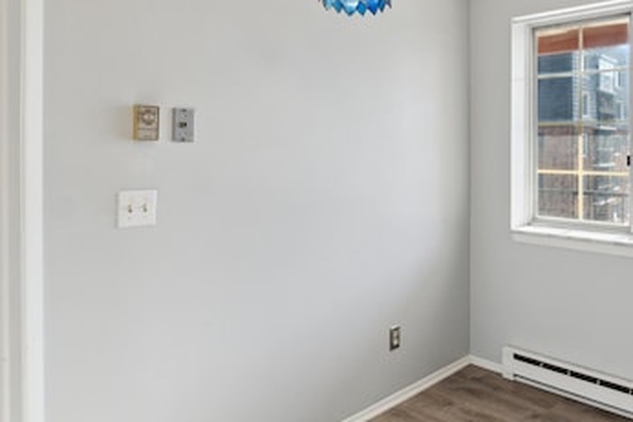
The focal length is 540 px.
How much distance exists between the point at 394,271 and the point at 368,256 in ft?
0.74

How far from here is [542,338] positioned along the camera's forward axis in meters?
2.98

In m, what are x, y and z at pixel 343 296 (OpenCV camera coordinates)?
(0.15, 0.42, 2.70)

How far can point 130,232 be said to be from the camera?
6.68 feet

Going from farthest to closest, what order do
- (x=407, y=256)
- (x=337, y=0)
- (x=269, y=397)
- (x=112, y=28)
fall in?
(x=407, y=256) > (x=269, y=397) > (x=112, y=28) > (x=337, y=0)

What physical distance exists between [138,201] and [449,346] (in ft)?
6.90

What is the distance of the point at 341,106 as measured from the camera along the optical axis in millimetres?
2611

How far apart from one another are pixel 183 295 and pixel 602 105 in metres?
2.36

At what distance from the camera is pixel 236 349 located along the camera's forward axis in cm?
234

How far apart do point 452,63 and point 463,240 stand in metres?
1.11

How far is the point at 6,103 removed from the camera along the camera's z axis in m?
1.78

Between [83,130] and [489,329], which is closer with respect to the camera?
[83,130]

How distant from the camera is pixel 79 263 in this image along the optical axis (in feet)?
6.34

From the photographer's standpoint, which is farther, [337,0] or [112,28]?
[112,28]

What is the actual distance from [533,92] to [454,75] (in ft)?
1.66

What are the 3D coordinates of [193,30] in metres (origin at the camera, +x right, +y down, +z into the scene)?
(-0.44, -0.68, 2.13)

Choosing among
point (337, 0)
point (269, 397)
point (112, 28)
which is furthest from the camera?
point (269, 397)

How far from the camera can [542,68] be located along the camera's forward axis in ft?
10.2

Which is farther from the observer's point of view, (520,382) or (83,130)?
(520,382)

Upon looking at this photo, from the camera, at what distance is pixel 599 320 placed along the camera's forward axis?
2.70m

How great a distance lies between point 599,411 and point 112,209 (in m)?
2.53

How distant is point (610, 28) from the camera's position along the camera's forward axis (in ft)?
8.96

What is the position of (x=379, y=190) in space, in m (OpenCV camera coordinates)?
(0.35, -0.11, 2.83)
